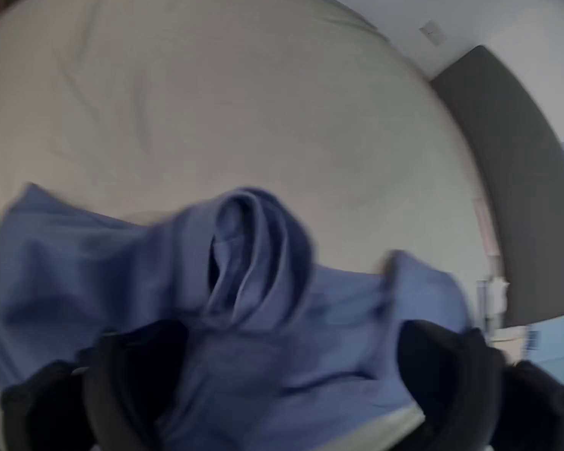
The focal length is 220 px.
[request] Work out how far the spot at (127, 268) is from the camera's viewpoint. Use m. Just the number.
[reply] 0.090
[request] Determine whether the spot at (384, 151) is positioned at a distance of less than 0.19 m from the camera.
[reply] no
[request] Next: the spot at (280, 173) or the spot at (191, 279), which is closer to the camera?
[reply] spot at (191, 279)
